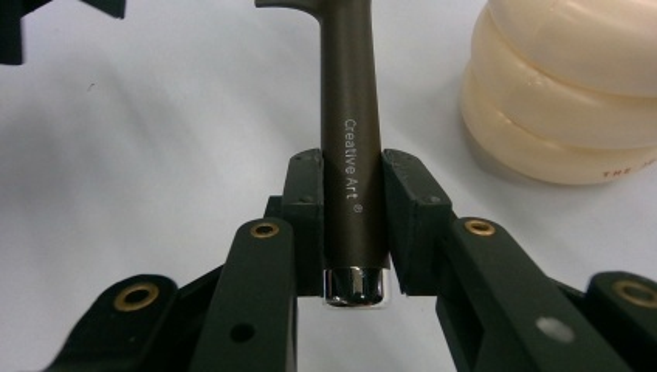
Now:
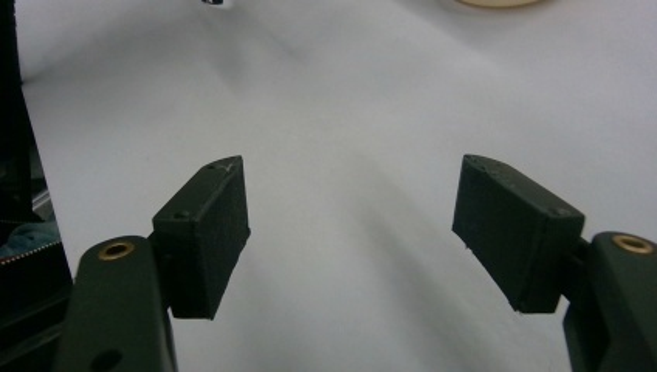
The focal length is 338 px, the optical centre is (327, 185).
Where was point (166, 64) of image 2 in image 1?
[128, 202]
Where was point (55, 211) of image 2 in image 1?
out of view
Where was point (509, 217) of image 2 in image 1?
on the gripper
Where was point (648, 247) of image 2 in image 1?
on the gripper
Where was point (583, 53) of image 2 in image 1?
[656, 261]
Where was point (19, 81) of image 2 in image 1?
out of view
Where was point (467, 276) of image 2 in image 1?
out of view
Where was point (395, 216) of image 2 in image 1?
out of view
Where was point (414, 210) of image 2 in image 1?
out of view
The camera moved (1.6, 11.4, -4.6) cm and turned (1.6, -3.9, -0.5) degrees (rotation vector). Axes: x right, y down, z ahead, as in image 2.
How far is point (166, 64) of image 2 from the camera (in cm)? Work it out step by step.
In image 1: (128, 202)
Lens distortion: small
With the camera's turn undone = (128, 202) rotated by (-1.6, 3.9, 0.5) degrees = (157, 209)
Shift in y = 209 − 64 = 145 px
Pixels from centre = 209 − 185 = 24 px
Depth = (focal length × move down − pixels from centre × move ahead) / shift = (338 × 11.4 − 24 × (-4.6)) / 145 = (3853.2 − (-110.4)) / 145 = 3963.6 / 145 = 27.3 cm
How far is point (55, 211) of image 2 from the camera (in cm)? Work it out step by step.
In image 1: out of view, so can't triangulate
Depth ≈ 21.9 cm
